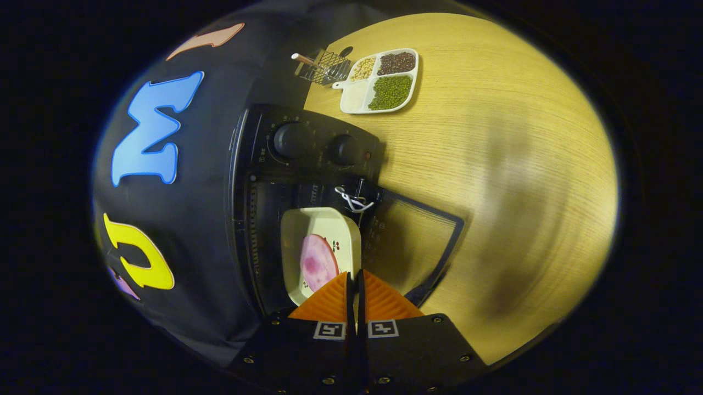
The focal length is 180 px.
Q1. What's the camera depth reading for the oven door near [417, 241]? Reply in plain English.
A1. The image puts the oven door near [417, 241] at a depth of 185 millimeters.

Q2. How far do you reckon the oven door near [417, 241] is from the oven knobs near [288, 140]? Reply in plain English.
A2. In the real scene, the oven door near [417, 241] and the oven knobs near [288, 140] are separated by 177 millimeters, point to point.

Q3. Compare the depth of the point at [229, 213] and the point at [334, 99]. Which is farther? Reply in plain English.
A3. Depth comparison of the point at [229, 213] and the point at [334, 99]: the farther is the point at [334, 99].

